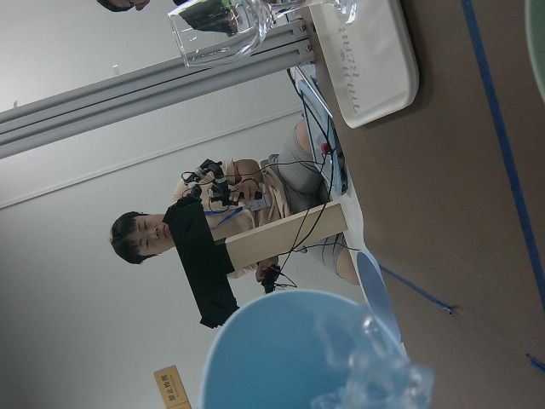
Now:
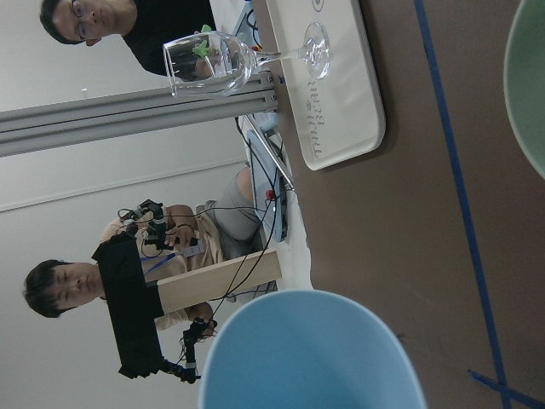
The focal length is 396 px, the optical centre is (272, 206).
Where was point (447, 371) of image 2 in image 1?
[504, 351]
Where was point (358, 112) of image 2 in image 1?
[390, 62]
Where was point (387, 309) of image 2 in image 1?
[439, 279]
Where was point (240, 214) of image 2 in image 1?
[302, 167]
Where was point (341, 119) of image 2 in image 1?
[374, 70]
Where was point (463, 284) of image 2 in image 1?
[516, 262]
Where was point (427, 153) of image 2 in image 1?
[467, 110]
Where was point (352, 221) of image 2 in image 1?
[396, 183]
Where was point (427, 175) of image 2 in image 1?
[469, 135]
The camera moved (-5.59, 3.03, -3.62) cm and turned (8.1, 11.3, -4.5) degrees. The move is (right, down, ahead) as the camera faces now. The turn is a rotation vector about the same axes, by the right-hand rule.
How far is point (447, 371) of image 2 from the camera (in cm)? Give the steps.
In image 1: (504, 351)
Lens distortion: small
With the camera's turn undone = (504, 351) rotated by (-8.1, -11.3, 4.5) degrees = (406, 417)
Parallax in y = 417 - 371 = 46 px
Pixels from centre = 417 - 206 = 211 px
Depth = (focal length * move down - pixels from centre * move ahead) / parallax = (396 * 3.03 - 211 * (-3.62)) / 46 = (1199.88 - (-763.82)) / 46 = 1963.7 / 46 = 42.7 cm
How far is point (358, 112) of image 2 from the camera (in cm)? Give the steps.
In image 1: (390, 62)
Lens distortion: small
With the camera's turn undone = (390, 62) rotated by (-8.1, -11.3, 4.5) degrees = (314, 133)
Parallax in x = 314 - 358 = -44 px
Pixels from centre = 314 - 272 = 42 px
Depth = (focal length * move right - pixels from centre * move ahead) / parallax = (396 * (-5.59) - 42 * (-3.62)) / (-44) = (-2213.64 - (-152.04)) / (-44) = -2061.6 / (-44) = 46.9 cm
